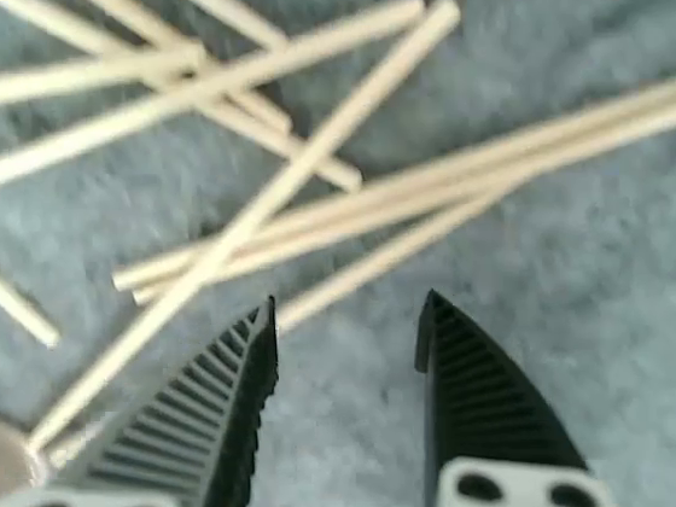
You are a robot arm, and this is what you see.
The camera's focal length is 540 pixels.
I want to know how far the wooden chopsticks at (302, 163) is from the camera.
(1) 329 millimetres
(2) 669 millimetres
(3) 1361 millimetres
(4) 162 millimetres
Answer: (4) 162 millimetres
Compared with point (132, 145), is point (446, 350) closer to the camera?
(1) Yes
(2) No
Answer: (1) Yes
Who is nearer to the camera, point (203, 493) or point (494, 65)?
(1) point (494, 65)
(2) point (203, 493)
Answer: (2) point (203, 493)
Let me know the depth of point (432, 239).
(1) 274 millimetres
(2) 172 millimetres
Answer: (2) 172 millimetres
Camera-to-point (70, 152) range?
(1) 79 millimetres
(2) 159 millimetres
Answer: (2) 159 millimetres
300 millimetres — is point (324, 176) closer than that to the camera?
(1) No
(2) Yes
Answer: (2) Yes
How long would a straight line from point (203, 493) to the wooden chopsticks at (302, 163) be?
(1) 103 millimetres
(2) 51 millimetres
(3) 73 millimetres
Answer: (1) 103 millimetres
